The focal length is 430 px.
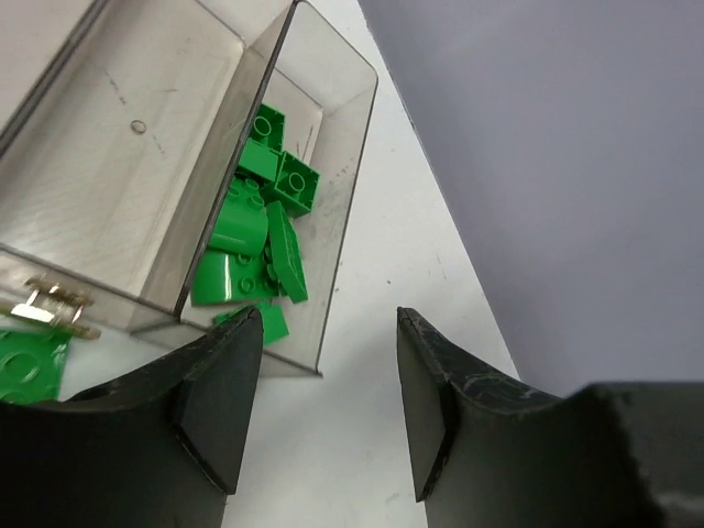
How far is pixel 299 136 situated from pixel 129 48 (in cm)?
12.6

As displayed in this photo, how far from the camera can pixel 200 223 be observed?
0.205m

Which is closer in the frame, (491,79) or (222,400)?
(222,400)

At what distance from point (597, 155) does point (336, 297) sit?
0.953ft

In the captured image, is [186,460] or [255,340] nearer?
[186,460]

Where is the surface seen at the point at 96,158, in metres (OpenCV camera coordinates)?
(-0.131, -0.058, 0.227)

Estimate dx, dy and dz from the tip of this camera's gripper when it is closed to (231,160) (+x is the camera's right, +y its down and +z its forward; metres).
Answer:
(-0.051, -0.071, 0.065)

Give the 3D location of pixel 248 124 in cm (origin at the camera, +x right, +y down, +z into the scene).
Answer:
(-5.0, -7.5, 22.6)

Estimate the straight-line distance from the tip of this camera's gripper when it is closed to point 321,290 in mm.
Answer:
96

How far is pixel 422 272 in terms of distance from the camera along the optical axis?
40.1 cm

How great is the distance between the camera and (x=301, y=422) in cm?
28.0

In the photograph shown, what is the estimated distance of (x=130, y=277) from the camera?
0.227 meters

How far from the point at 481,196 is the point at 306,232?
10.61 inches

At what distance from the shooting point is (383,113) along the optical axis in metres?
0.412

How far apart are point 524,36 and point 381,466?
402 millimetres

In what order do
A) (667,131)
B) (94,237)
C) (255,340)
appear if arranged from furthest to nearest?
(667,131)
(94,237)
(255,340)

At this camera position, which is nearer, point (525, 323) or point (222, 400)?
point (222, 400)

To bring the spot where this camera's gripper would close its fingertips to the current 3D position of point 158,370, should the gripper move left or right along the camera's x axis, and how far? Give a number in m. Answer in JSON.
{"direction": "left", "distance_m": 0.033}

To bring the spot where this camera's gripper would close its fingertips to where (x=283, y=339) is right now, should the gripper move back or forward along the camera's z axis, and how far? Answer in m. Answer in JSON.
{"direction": "forward", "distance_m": 0.103}

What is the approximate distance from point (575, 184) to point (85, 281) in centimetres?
43.2

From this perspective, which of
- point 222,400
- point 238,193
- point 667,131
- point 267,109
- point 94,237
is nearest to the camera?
point 222,400

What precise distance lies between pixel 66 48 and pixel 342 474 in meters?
0.283

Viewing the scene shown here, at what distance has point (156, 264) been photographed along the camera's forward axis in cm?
23.4

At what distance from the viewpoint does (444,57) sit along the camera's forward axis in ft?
1.487

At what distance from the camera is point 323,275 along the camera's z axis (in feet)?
0.825

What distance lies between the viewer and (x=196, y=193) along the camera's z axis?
0.234 meters

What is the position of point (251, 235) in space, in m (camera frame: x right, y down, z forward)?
(-0.052, -0.018, 0.244)
